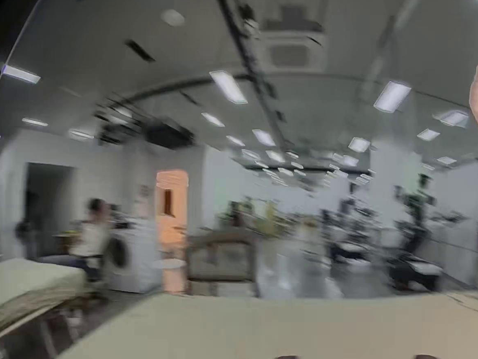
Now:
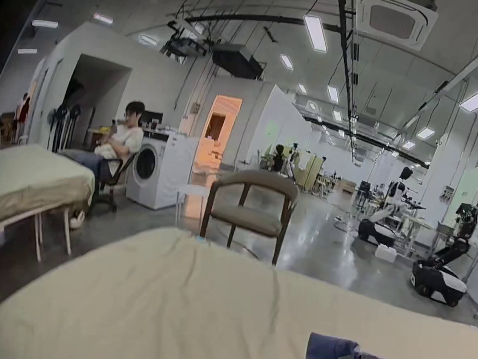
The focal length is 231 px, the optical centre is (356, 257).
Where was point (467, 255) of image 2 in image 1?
[429, 239]
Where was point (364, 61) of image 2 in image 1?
[281, 98]
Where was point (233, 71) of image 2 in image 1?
[167, 144]
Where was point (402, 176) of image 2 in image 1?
[350, 191]
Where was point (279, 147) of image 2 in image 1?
[233, 203]
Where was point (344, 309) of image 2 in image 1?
[311, 311]
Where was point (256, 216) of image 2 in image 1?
[228, 269]
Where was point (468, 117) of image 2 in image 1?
[390, 115]
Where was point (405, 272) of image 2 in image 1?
[381, 276]
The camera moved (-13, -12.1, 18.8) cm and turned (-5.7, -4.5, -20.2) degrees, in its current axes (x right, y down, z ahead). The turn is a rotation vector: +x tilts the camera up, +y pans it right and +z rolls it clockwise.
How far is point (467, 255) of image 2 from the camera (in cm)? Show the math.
Same point in image 1: (429, 239)
Lens distortion: too large to triangulate
Depth by eye ≈ 374.1 cm
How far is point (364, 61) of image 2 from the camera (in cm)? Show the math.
Same point in image 1: (281, 98)
Lens distortion: too large to triangulate
Depth by eye ≈ 575.2 cm
